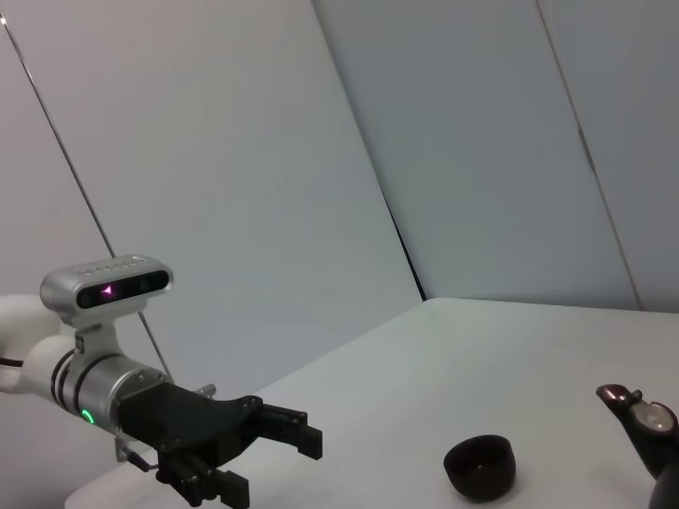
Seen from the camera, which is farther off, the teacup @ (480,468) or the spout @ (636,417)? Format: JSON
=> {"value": "teacup"}
